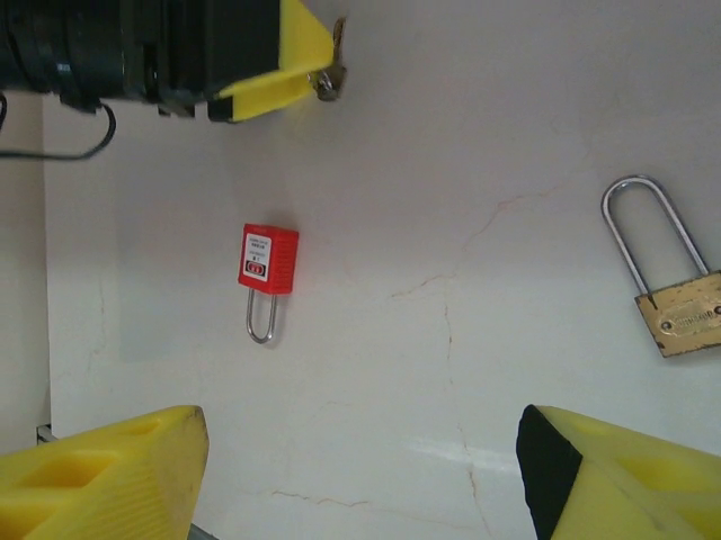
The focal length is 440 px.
1. What's the distance from my viewpoint to the red padlock near (269, 259)? Give it in meters. Just the number.
0.303
2. Need depth of the brass padlock near (676, 314) from the camera. Give it in meters. Just the number.
0.168
3. Tell me which of point (397, 173) and point (258, 197) sits nearer to the lens.
point (397, 173)
4. Which object, point (217, 155) or point (424, 54), has more distance to the camera?
point (217, 155)
